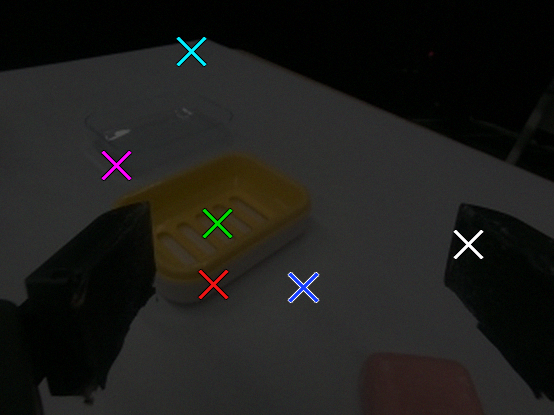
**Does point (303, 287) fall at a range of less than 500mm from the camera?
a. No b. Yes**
b.

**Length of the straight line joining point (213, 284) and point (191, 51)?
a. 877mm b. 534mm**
b.

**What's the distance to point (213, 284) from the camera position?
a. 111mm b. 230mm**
b.

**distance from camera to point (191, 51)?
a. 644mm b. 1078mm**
a.

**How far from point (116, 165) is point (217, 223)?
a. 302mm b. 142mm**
b.

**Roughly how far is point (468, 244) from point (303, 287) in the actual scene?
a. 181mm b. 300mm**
a.

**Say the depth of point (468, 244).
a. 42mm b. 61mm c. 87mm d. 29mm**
c.

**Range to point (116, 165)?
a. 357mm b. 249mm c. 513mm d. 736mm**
a.

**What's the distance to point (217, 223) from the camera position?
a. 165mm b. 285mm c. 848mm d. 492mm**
b.

